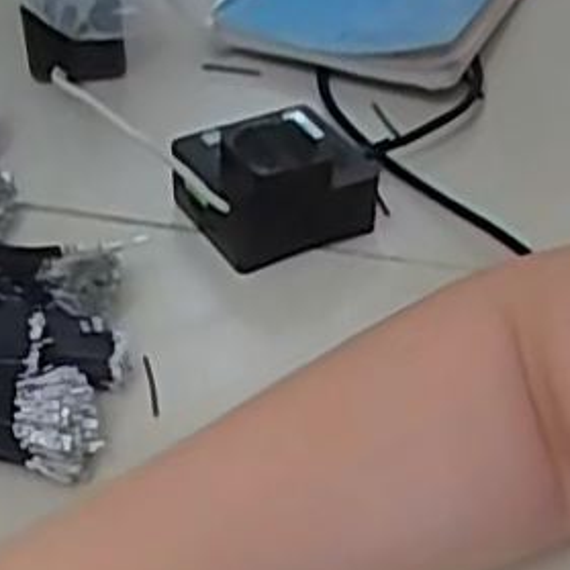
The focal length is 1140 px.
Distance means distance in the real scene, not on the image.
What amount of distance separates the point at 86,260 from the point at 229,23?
0.779 feet

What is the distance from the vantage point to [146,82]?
26.03 inches

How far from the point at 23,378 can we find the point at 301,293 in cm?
14.8

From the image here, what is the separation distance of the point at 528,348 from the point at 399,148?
251 mm

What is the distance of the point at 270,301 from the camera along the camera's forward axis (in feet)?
1.734

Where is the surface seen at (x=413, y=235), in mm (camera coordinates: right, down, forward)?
(62, -23, 557)

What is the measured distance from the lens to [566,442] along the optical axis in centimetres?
37.3

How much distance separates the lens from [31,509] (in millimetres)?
429

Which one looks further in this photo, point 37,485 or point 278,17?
point 278,17

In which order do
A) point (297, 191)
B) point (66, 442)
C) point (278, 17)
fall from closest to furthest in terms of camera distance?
1. point (66, 442)
2. point (297, 191)
3. point (278, 17)

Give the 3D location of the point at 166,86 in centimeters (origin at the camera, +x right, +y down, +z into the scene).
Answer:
(-6.7, -11.1, 66.9)

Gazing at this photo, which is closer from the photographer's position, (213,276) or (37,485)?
(37,485)

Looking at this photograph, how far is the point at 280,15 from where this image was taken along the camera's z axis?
2.261ft

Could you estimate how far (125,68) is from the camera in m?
0.651

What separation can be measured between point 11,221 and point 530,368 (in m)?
0.279

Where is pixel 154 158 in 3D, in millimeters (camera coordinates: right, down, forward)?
(-64, -61, 575)

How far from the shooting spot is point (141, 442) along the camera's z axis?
45.3cm

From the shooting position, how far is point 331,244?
54.4cm

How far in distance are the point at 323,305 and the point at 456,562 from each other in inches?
7.05

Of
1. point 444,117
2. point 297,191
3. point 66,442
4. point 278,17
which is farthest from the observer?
point 278,17

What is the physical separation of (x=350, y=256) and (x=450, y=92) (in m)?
0.139

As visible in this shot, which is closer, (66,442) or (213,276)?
(66,442)

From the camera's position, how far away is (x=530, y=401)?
0.370m
